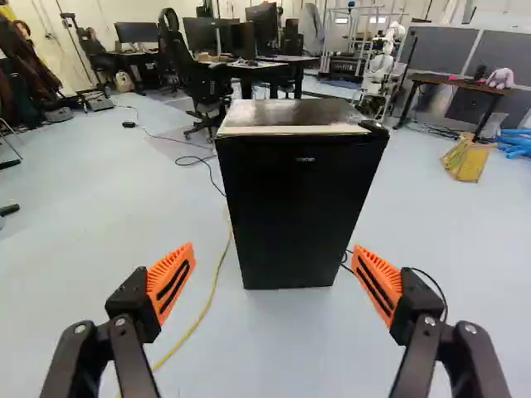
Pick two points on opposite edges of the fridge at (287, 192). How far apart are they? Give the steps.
Physical size ≈ 45.6 cm
Opposite edges: (225, 195), (369, 189)
Size in the image = sqrt((369 - 225)^2 + (195 - 189)^2) = 144 px
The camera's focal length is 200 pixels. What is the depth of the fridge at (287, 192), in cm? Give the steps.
Depth = focal length * physical size / size in the image = 200 * 45.6 / 144 = 63.3 cm
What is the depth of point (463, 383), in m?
0.087
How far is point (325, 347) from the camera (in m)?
0.818
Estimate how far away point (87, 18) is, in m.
3.857
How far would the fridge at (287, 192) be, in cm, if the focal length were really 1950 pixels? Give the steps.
Depth = focal length * physical size / size in the image = 1950 * 45.6 / 144 = 617.5 cm
